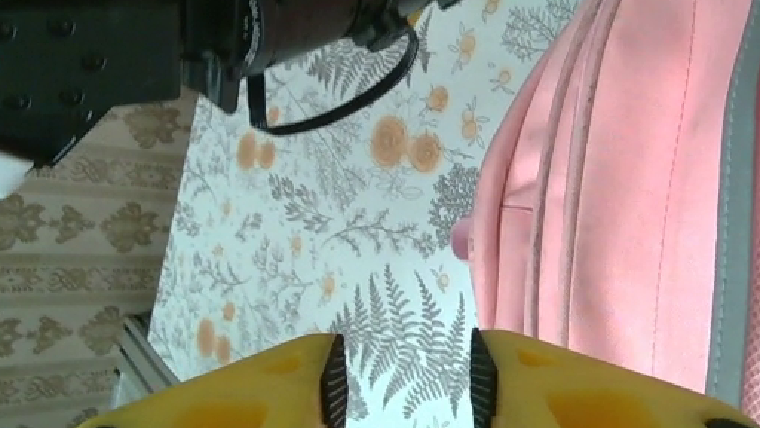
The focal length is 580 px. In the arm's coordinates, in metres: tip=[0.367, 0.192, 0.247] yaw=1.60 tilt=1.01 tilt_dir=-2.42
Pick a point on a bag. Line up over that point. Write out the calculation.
Bag: at (720, 287)
Spot straight below the gripper: (695, 325)
Error right in the picture ≈ 0.010 m
Error up in the picture ≈ 0.011 m
Picture right, in the arm's axes = (cos(yaw), sin(yaw)) = (cos(1.60), sin(1.60)) = (-0.029, 1.000)
Picture up, in the arm's axes = (-sin(yaw), cos(yaw)) = (-1.000, -0.029)
Move = error right × picture right + error up × picture up = 0.010 × (-0.029, 1.000) + 0.011 × (-1.000, -0.029) = (-0.011, 0.010) m
New position = tip + move = (0.367, 0.192) + (-0.011, 0.010) = (0.356, 0.202) m
Distance to move = √((-0.011)² + 0.010²) = 0.015 m
Already lined up (within 0.02 m)? 0.015 < 0.02, so yes
